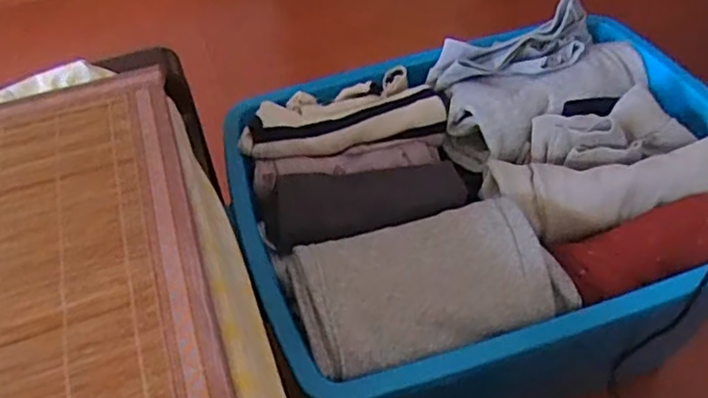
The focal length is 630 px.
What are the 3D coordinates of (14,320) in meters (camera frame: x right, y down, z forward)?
(-0.244, 0.087, 0.455)

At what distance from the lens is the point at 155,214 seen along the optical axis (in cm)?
50.2

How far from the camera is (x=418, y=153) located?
32.09 inches

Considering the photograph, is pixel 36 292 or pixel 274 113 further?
pixel 274 113

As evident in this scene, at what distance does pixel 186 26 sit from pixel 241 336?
138.4 cm

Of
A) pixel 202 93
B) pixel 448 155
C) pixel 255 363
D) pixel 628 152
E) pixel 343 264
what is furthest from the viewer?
pixel 202 93

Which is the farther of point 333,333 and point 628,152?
point 628,152

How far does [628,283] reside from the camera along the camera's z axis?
2.065 feet

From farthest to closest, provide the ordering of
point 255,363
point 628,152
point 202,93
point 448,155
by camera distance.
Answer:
point 202,93, point 448,155, point 628,152, point 255,363

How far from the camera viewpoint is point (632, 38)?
2.795 feet

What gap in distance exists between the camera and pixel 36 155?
0.554 m

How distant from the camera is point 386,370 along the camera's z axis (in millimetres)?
572

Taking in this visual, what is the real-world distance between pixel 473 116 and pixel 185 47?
1.143m

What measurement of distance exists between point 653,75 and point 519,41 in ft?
0.585

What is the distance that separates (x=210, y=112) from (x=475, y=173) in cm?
113.2

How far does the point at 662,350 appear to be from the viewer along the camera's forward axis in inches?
33.21

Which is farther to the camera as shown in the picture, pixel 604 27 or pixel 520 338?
pixel 604 27

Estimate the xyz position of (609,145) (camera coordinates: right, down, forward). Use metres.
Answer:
(0.295, -0.062, 0.728)

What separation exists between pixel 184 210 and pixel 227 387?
6.11 inches

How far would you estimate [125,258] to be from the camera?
480mm

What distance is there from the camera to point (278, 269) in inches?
26.91

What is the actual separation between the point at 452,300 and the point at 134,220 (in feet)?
0.965

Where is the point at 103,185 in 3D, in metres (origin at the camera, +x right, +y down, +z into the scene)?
(-0.210, -0.011, 0.530)
